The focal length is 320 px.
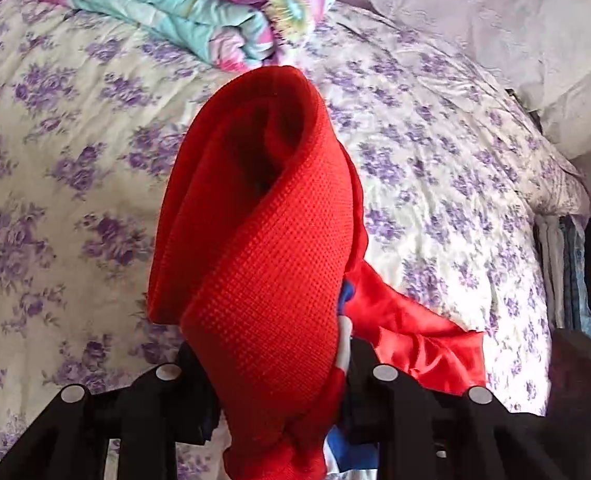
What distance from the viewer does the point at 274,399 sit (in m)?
0.066

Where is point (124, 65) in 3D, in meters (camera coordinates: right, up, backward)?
(-0.181, 0.188, -0.271)

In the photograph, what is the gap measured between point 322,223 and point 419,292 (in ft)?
1.041

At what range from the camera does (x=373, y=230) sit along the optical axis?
351 millimetres

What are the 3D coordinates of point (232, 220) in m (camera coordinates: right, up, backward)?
(-0.019, 0.006, -0.095)

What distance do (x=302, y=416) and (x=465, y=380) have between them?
30.7cm

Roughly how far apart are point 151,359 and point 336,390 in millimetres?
162

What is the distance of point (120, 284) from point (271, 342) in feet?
0.594

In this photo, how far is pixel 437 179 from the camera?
468mm

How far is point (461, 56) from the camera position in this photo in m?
0.566

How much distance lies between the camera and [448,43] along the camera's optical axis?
0.565 meters

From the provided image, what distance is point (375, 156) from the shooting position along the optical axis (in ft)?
1.341

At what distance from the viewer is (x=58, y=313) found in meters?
0.169

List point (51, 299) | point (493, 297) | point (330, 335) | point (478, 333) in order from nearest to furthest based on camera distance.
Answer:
point (330, 335), point (51, 299), point (478, 333), point (493, 297)

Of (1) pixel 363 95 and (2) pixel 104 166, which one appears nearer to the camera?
(2) pixel 104 166

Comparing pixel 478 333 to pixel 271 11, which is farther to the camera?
pixel 478 333

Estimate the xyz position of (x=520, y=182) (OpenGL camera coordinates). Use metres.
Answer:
(0.540, 0.133, -0.620)

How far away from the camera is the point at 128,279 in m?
0.204

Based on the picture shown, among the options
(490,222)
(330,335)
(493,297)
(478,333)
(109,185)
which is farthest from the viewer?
(490,222)

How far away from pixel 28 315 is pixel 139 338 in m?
0.083

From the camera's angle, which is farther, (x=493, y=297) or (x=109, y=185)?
(x=493, y=297)

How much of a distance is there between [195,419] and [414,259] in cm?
34.3

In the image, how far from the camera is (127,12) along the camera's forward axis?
283 mm
